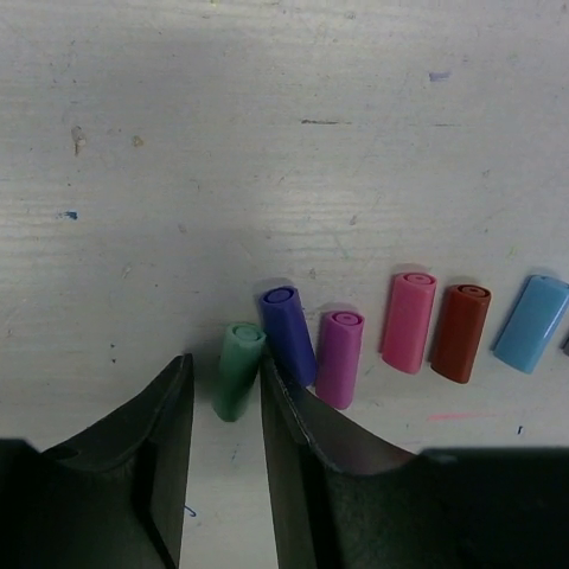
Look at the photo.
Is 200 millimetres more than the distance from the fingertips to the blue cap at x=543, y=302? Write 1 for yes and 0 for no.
1

